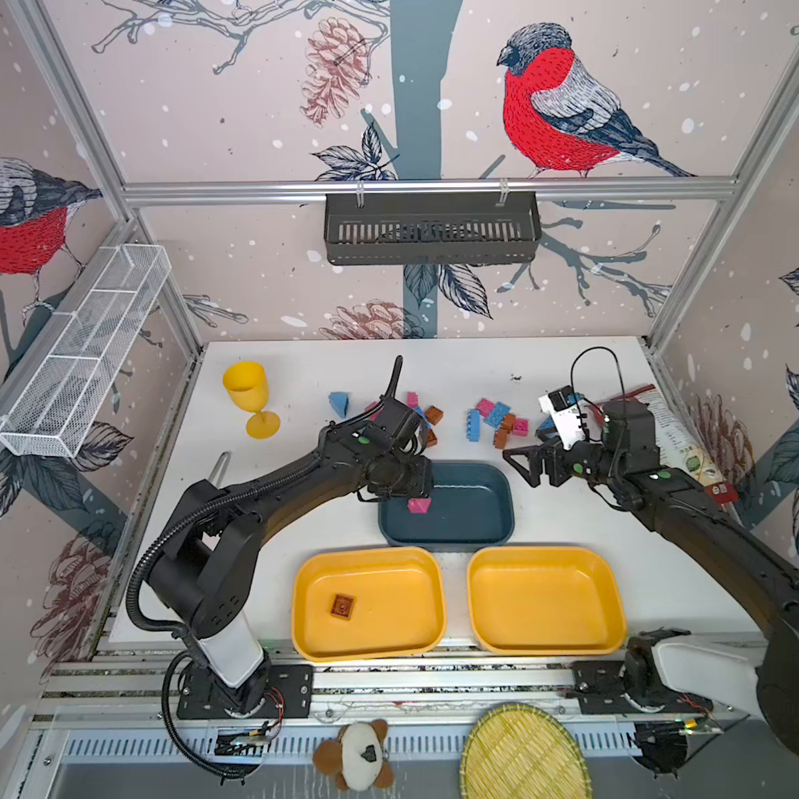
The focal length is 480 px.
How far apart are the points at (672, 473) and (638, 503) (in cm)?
6.4
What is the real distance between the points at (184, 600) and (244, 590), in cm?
5.7
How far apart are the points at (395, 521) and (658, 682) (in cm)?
47.1
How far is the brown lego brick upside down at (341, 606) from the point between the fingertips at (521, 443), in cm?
41.0
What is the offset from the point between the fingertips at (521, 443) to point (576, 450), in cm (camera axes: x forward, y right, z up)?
-10.2, 5.9, 0.2
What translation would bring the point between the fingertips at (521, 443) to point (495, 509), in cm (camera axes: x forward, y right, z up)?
8.9, -2.7, -13.8
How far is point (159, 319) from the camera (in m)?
1.163
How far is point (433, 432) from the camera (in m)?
1.062
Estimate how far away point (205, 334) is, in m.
1.275
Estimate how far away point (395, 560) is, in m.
0.852
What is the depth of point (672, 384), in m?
1.221
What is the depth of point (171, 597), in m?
0.465
